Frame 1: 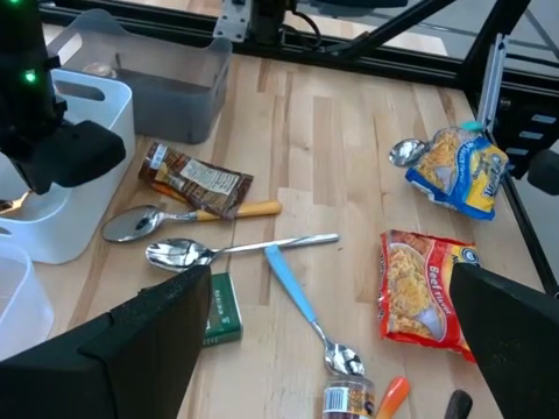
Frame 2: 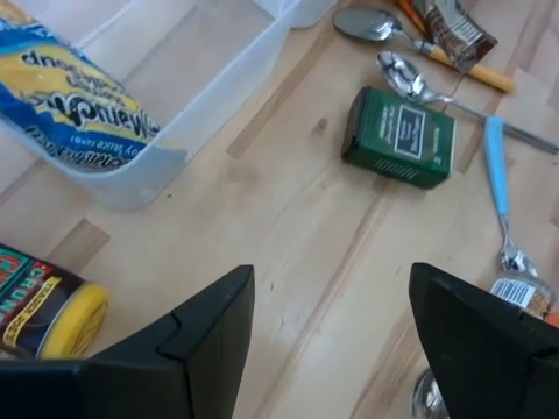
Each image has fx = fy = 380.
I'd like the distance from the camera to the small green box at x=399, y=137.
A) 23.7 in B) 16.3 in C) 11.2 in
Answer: C)
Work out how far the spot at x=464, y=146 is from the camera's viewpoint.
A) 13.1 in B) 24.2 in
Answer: A)
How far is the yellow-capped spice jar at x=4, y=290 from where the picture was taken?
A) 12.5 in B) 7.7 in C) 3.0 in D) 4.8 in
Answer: B)
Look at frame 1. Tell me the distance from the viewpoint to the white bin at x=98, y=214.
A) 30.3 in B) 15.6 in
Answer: B)
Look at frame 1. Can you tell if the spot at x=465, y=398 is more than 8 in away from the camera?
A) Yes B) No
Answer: A)
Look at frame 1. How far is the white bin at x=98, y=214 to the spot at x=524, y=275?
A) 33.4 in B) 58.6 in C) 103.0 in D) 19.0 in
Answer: D)
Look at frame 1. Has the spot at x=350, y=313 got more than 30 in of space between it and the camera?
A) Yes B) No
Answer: B)
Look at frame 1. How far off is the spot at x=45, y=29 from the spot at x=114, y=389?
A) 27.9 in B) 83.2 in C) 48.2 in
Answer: A)
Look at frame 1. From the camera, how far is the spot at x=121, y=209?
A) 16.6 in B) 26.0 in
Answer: A)
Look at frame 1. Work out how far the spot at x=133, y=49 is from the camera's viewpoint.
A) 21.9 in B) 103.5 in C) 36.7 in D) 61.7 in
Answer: A)
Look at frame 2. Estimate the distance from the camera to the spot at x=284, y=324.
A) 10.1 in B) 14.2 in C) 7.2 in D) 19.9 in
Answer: A)
